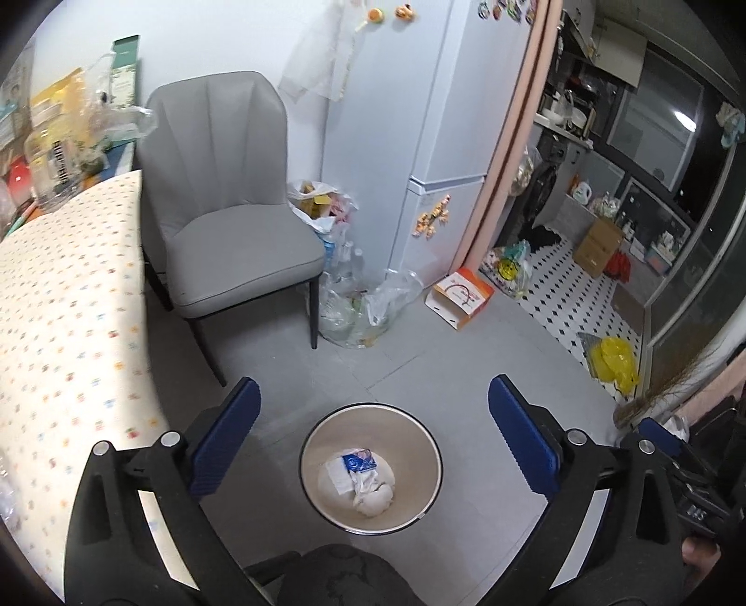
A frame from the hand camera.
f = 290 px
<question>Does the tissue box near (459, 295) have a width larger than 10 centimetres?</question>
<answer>Yes</answer>
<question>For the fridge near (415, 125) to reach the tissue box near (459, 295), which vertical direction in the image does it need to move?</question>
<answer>Down</answer>
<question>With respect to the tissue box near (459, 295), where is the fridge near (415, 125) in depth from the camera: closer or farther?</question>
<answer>Closer</answer>
